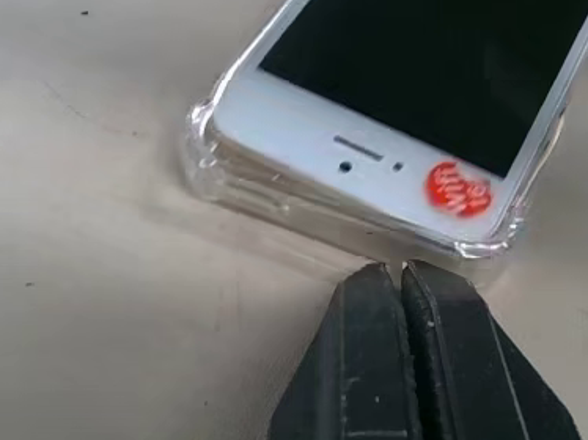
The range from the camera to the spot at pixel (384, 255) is 4.1 in.
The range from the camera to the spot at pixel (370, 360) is 2.6 in.
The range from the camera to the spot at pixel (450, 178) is 4.0 in.
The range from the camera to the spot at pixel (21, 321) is 3.8 in.
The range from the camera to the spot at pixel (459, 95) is 4.4 in.
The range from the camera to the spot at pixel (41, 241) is 4.2 in.
